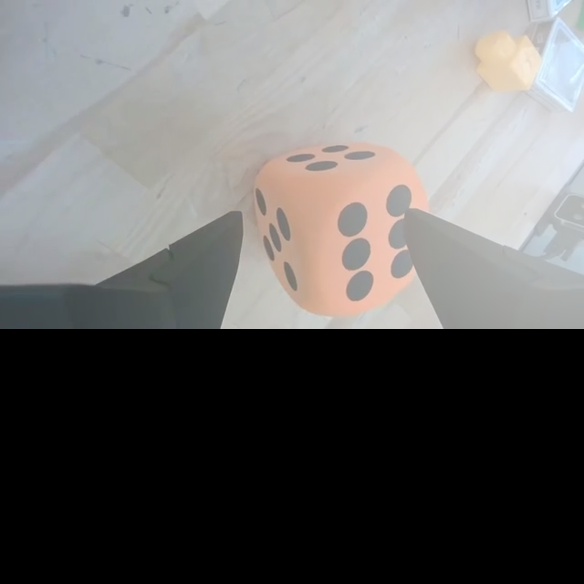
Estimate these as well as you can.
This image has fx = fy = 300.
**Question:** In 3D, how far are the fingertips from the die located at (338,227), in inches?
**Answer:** 1.0

